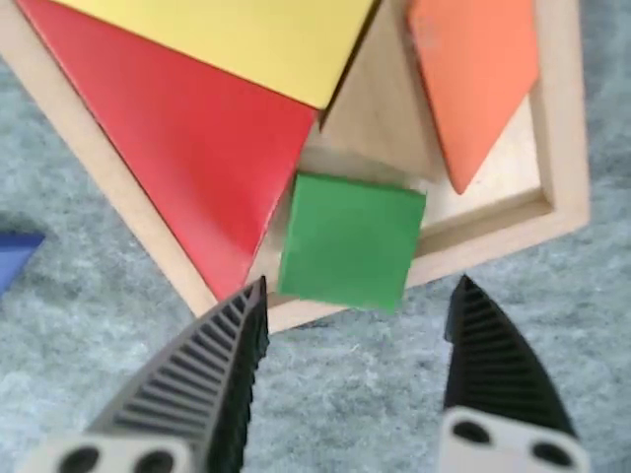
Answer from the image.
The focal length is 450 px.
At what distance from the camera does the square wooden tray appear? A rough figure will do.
Approximately 4 inches.

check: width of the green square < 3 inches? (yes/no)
Yes.

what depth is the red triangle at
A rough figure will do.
Approximately 4 inches.

